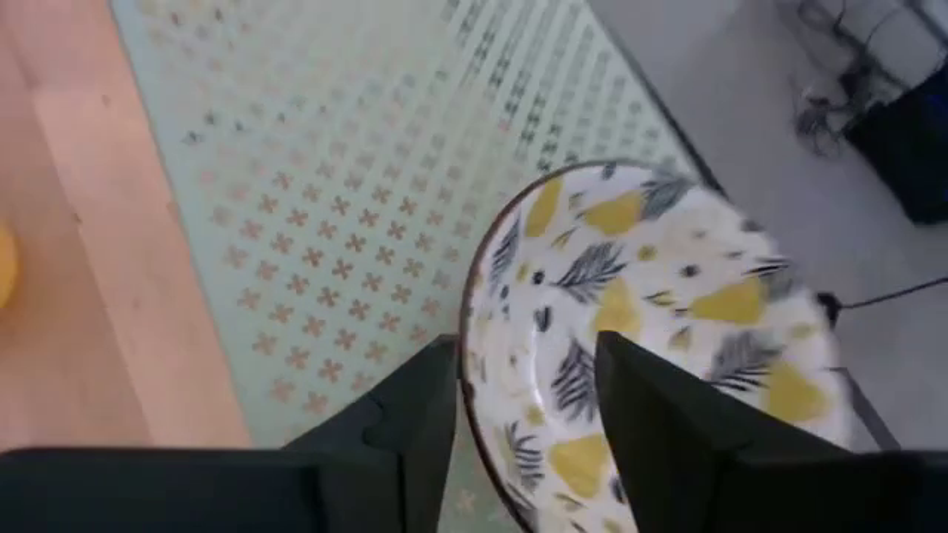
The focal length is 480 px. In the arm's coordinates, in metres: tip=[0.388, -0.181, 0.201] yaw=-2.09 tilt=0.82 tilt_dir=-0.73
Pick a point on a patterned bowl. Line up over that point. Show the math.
Patterned bowl: pixel (619, 252)
Going straight down, the gripper lands at: (489, 378)
Offset right in the image ≈ 0.046 m
Offset up in the image ≈ 0.045 m
Image right, in the arm's axes = (cos(yaw), sin(yaw)) = (cos(-2.09), sin(-2.09)) = (-0.496, -0.868)
Image up, in the arm's axes = (-sin(yaw), cos(yaw)) = (0.868, -0.496)
Move = offset right × image right + offset up × image up = 0.046 × (-0.496, -0.868) + 0.045 × (0.868, -0.496) = (0.016, -0.062) m
New position = tip + move = (0.388, -0.181) + (0.016, -0.062) = (0.404, -0.243) m
Length of the move = √(0.016² + (-0.062)²) = 0.064 m
Lined up before moving (within 0.02 m)? 0.064 ≥ 0.02, so no
